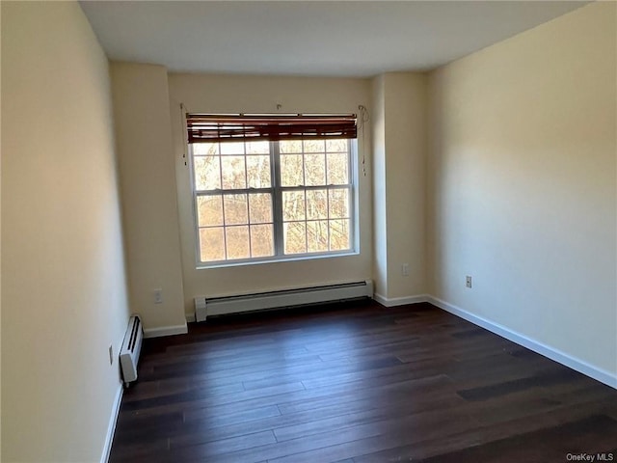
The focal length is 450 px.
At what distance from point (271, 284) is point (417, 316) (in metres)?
1.45

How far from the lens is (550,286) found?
10.4 feet

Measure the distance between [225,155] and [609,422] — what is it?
3528 millimetres

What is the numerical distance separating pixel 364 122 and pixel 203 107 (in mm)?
1599

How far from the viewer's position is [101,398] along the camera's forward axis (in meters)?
2.26

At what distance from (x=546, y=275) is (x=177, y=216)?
295 centimetres

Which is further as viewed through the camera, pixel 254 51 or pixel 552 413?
pixel 254 51

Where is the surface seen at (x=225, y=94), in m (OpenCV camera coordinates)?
(-0.77, -1.27, 4.18)

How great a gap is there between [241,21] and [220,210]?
199cm

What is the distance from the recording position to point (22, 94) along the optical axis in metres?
1.39

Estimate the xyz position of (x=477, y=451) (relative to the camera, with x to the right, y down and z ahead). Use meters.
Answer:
(0.81, 1.06, 2.18)

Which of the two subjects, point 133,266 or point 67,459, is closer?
point 67,459

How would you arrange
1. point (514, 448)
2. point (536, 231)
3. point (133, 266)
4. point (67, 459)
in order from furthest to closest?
point (133, 266), point (536, 231), point (514, 448), point (67, 459)

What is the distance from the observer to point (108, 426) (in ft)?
7.73

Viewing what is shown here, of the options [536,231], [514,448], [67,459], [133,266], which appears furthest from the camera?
[133,266]

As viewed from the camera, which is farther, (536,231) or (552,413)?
(536,231)

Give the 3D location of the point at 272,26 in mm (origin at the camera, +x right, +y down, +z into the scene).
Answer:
(-228, -1293, 2857)

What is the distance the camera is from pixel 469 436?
2305 millimetres

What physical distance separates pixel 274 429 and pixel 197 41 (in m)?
2.54

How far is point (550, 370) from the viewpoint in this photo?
3.01m

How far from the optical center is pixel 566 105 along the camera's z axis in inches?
115

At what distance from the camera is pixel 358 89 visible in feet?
14.9

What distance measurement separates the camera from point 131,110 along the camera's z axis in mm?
3691
